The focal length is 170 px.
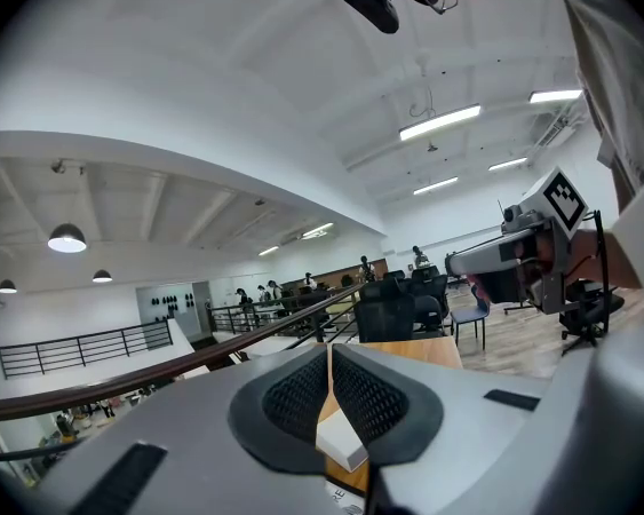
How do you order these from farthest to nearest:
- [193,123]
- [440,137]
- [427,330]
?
[440,137]
[427,330]
[193,123]

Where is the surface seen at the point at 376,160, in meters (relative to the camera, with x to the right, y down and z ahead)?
(1.181, -2.127, 3.375)

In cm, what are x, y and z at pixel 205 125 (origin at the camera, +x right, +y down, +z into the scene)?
(-85.5, -95.5, 94.0)

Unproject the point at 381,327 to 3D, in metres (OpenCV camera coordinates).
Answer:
(0.461, 0.553, 1.241)

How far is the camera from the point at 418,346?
80.5cm

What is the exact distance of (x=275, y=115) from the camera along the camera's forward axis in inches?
66.70

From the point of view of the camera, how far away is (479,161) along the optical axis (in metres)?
3.496

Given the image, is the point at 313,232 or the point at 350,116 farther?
the point at 313,232

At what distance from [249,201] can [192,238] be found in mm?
2763

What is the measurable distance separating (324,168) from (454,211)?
174.59 inches

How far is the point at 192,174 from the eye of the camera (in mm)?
980

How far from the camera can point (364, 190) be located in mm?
4296

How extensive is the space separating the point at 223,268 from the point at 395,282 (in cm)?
667.0

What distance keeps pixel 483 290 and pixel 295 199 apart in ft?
6.036

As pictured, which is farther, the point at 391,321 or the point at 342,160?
the point at 342,160

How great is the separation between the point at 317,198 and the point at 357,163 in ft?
6.229

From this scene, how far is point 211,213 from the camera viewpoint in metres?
4.043

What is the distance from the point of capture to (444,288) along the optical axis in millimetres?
1738

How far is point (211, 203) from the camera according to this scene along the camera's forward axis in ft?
12.418

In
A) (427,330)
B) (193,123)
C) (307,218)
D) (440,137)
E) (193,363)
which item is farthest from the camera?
(307,218)

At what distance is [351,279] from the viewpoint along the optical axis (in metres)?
5.867

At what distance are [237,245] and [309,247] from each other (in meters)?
2.884

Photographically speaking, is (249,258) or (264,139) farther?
(249,258)
